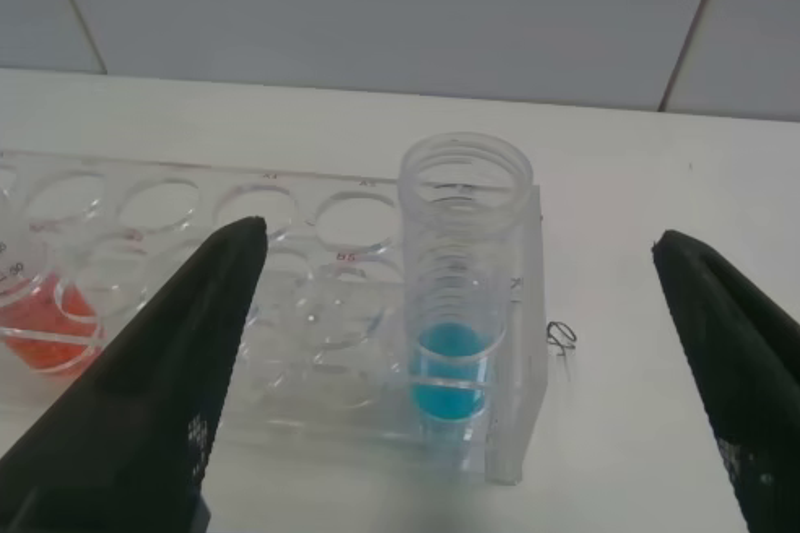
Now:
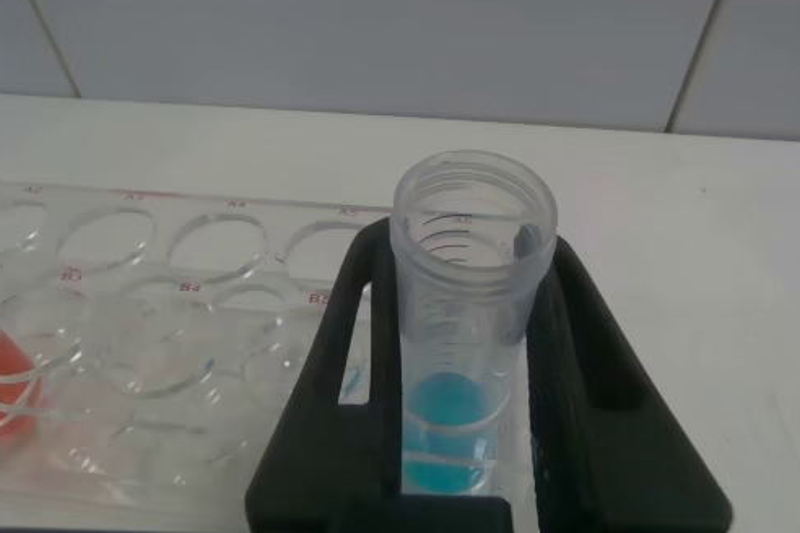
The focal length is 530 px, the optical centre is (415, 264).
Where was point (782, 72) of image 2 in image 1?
[768, 55]
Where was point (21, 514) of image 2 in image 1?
hidden
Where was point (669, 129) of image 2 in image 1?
[662, 108]
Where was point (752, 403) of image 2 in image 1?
hidden
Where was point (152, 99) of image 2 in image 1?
[177, 76]
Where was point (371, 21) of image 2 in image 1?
[384, 5]
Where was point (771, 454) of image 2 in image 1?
hidden
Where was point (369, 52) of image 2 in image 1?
[382, 34]
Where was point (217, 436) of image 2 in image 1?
[254, 374]
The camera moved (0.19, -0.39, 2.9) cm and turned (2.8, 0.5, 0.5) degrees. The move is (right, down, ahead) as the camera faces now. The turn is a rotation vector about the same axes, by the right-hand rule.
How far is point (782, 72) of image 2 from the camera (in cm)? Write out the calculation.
Same point in image 1: (768, 55)
Lens distortion: small
Corrected for the turn = (768, 55) rotated by (-2.8, -0.5, -0.5) degrees = (753, 83)
Parallax in x = 753 - 782 = -29 px
Pixels from centre = 753 - 415 = 338 px
Depth = (focal length * move right - pixels from centre * move ahead) / parallax = (530 * 0.19 - 338 * 2.9) / (-29) = (100.7 - 980.2) / (-29) = -879.5 / (-29) = 30.3 cm
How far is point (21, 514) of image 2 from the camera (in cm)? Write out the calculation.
Same point in image 1: hidden, so can't triangulate
Depth ~ 17.1 cm
